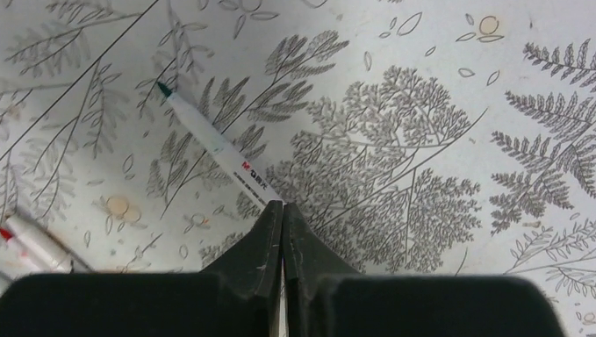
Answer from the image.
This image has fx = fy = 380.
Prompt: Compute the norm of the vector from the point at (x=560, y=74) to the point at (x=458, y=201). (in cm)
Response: That's roughly 7 centimetres.

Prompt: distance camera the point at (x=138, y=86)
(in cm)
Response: 15 centimetres or so.

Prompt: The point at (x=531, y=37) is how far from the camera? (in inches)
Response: That's 6 inches.

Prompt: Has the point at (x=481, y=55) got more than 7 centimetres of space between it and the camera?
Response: yes

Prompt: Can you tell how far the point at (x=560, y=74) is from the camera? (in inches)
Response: I'd estimate 6 inches.

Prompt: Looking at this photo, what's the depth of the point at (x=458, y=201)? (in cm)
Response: The camera is 18 centimetres from the point at (x=458, y=201).

